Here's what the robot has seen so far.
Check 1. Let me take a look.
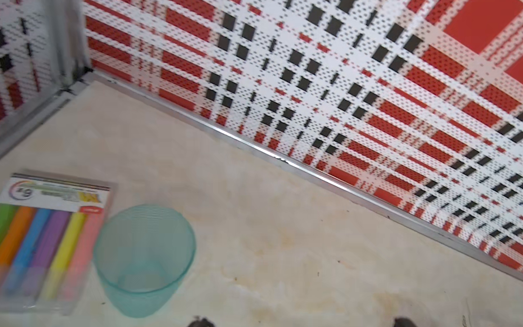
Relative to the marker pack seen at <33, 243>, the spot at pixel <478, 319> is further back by 148 mm.
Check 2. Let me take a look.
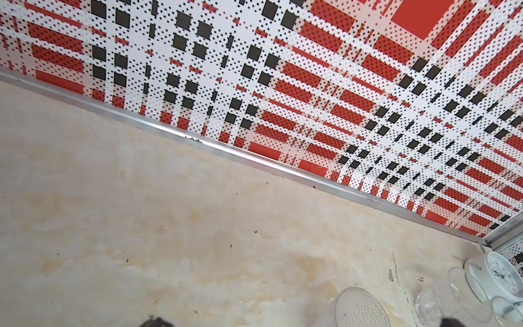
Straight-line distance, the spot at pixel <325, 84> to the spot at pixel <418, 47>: 160 mm.
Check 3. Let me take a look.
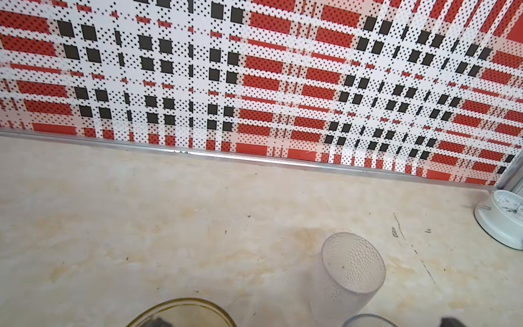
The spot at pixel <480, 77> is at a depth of 548 mm.
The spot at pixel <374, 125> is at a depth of 620 mm.
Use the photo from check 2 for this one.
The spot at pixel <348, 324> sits 300 mm from the camera.
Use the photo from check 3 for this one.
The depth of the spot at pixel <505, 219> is 500 mm.
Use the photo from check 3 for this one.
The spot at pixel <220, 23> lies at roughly 492 mm from the camera.
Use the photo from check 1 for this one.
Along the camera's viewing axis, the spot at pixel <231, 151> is 520 mm out.
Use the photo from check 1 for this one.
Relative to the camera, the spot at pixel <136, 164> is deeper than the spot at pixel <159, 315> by 105 mm.
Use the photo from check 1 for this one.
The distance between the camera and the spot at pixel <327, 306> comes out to 407 mm.
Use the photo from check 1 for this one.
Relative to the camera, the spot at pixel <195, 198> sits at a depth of 443 mm.
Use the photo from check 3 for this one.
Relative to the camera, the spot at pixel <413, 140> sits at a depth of 642 mm.
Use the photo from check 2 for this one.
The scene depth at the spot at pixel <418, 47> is 437 mm.
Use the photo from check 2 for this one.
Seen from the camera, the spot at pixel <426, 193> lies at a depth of 657 mm.
